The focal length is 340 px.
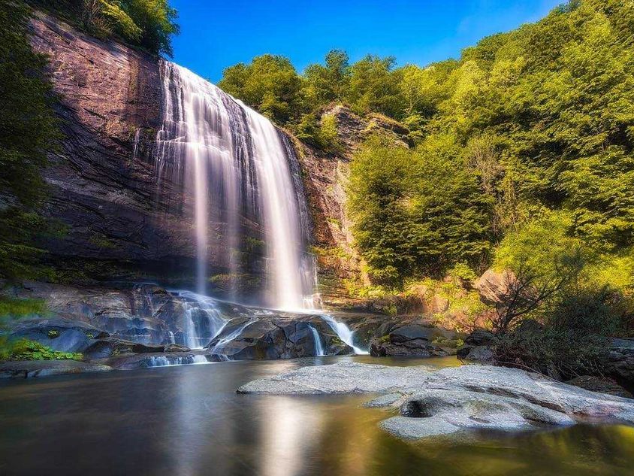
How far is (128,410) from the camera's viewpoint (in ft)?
17.6

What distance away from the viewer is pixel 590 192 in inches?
702

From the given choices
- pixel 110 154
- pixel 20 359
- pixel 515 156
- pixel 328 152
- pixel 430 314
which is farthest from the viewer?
pixel 328 152

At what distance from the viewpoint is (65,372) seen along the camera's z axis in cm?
909

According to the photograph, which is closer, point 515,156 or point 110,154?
point 110,154

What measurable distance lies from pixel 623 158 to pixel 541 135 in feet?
15.7

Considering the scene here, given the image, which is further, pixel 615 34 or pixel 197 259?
pixel 615 34

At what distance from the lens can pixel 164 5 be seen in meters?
23.4

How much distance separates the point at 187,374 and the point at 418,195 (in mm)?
19858

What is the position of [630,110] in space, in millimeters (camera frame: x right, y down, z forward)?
(16509, -6683, 17885)

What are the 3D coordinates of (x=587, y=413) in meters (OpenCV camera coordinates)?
(3.55, 2.31, 4.45)

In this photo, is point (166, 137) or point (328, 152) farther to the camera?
point (328, 152)

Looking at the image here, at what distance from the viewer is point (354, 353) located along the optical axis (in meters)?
13.7

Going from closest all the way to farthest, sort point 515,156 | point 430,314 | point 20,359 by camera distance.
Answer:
point 20,359
point 430,314
point 515,156

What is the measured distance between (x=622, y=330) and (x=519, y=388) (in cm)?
983

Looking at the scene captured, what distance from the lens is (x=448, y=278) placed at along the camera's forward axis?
74.0ft

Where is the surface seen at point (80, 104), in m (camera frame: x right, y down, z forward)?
(-11.30, -6.39, 16.01)

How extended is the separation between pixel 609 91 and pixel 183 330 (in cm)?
2563

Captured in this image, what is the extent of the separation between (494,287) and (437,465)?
15689 mm

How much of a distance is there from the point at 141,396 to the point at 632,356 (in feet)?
31.8

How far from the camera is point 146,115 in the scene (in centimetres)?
1814

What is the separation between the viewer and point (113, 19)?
19830 millimetres

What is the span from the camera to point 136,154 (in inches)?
670
